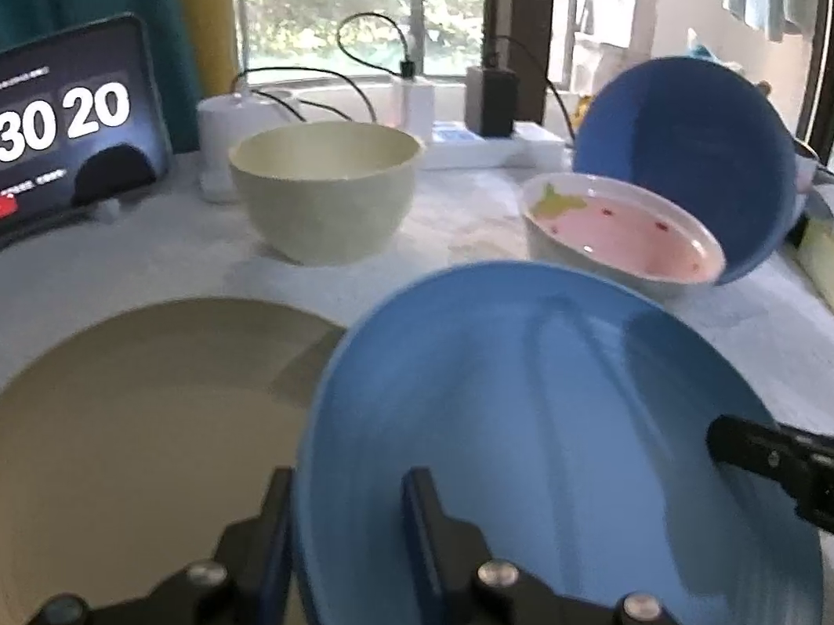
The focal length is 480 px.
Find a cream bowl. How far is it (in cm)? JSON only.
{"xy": [324, 189], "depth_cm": 23.0}
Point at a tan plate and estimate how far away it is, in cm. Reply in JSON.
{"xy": [117, 471], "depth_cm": 17.3}
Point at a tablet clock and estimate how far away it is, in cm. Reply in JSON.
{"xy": [30, 142], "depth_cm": 30.6}
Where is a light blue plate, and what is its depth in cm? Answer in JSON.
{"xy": [548, 455], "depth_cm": 15.4}
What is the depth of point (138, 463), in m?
0.18
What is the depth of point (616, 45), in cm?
156.3
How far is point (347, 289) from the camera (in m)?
0.27
